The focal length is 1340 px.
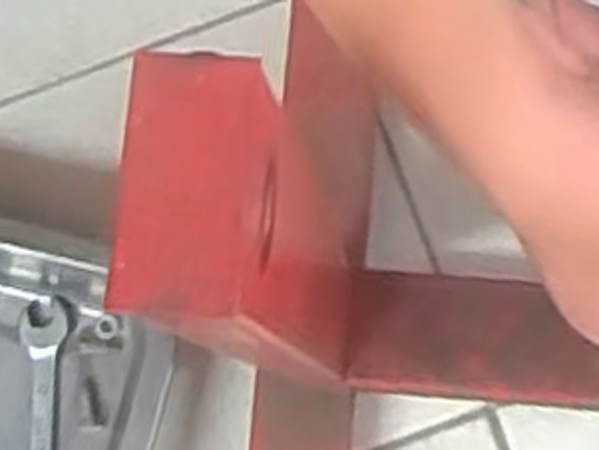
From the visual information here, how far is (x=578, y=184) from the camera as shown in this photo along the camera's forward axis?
1.123ft

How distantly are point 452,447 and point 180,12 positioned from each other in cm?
22.7

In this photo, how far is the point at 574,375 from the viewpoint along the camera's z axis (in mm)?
461

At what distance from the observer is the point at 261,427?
555 millimetres

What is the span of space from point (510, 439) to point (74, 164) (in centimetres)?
22.6

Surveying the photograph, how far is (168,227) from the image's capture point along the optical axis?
0.642ft

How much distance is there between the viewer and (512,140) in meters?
0.336

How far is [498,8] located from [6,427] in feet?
1.130

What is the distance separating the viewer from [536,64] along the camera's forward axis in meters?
0.339

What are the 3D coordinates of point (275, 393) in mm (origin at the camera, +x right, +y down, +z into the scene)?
(-10, 69, 555)

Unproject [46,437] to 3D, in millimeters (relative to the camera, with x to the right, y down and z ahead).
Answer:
(-110, 92, 586)

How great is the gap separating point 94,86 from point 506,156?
0.308 m

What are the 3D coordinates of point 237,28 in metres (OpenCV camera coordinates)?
(-0.028, -0.089, 0.604)

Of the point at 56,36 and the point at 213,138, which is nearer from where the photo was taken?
the point at 213,138

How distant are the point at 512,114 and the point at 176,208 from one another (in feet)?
0.521

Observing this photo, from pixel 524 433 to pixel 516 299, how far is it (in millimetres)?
125

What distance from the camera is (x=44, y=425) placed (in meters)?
0.586

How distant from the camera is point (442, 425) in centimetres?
57.8

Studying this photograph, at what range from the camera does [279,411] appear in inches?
21.80
